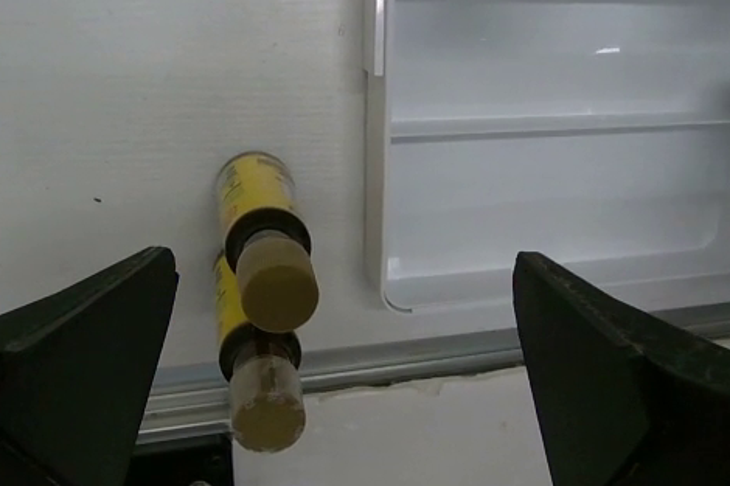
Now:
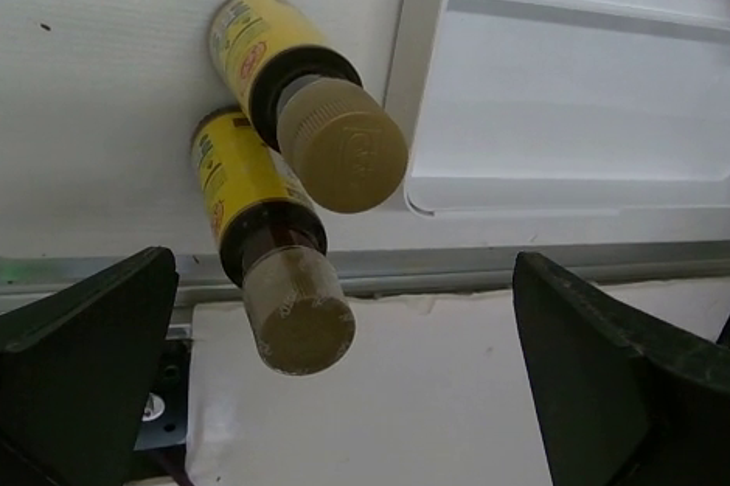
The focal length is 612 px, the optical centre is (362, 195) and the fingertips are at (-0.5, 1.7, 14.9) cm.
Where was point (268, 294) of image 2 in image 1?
[241, 392]
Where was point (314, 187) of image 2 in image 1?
[254, 317]
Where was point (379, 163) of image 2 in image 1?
[299, 295]
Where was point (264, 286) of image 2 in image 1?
[239, 386]
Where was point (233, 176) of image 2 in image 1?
[231, 301]
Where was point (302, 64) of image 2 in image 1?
[259, 222]
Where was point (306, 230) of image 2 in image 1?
[281, 341]
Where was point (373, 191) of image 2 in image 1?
[296, 315]
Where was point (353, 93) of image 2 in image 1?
[282, 247]
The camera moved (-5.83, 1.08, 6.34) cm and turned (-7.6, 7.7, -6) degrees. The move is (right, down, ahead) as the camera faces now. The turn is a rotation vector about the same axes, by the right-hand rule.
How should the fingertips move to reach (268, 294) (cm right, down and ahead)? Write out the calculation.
In image 1: (241, 392)
Lens distortion: small
With the camera's turn undone = (241, 392) rotated by (7.6, -7.7, 6) degrees = (142, 293)
Disparity in x = 142 - 268 = -126 px
Pixels from centre = 142 - 362 = -220 px
Depth = (focal length × move right - pixels from centre × move ahead) / disparity = (612 × (-5.83) - (-220) × 6.34) / (-126) = (-3567.96 - (-1394.8)) / (-126) = -2173.16 / (-126) = 17.2 cm
Right of the camera = (x - centre x) × depth / focal length = (268 - 362) × 17.2 / 612 = -2.6 cm
Down from the camera = (y - centre y) × depth / focal length = (294 - 195) × 17.2 / 612 = 2.8 cm
Offset = (right, down, depth) - fingertips = (-2.6, 2.8, 17.2) - (-0.5, 1.7, 14.9) = (-2.1, 1.1, 2.3) cm
Between the fingers? no
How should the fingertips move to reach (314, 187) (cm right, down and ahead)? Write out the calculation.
In image 1: (254, 317)
Lens distortion: small
With the camera's turn undone = (254, 317) rotated by (7.6, -7.7, 6) degrees = (161, 221)
Disparity in x = 161 - 314 = -153 px
Pixels from centre = 161 - 362 = -201 px
Depth = (focal length × move right - pixels from centre × move ahead) / disparity = (612 × (-5.83) - (-201) × 6.34) / (-153) = (-3567.96 - (-1274.34)) / (-153) = -2293.62 / (-153) = 15.0 cm
Right of the camera = (x - centre x) × depth / focal length = (314 - 362) × 15.0 / 612 = -1.2 cm
Down from the camera = (y - centre y) × depth / focal length = (187 - 195) × 15.0 / 612 = -0.2 cm
Offset = (right, down, depth) - fingertips = (-1.2, -0.2, 15.0) - (-0.5, 1.7, 14.9) = (-0.7, -1.9, 0.1) cm
Between the fingers? maybe
